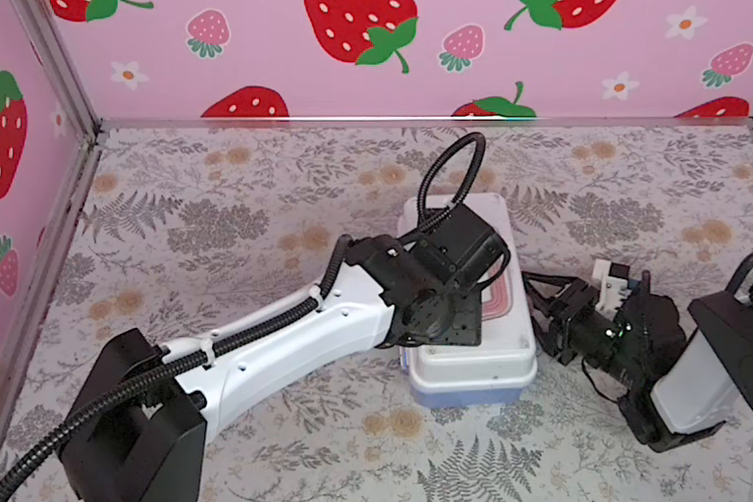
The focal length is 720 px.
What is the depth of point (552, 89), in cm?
123.1
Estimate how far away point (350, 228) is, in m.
1.10
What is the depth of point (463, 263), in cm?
66.2
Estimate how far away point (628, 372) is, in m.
0.83
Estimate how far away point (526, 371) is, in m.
0.86
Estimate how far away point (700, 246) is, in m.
1.08
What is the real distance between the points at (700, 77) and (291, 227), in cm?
73.0
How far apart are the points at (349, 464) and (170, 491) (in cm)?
44.0
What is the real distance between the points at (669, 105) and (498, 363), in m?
0.67
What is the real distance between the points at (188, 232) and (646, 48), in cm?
78.9
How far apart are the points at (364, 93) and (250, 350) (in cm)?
78.2
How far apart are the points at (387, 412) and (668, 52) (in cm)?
72.9
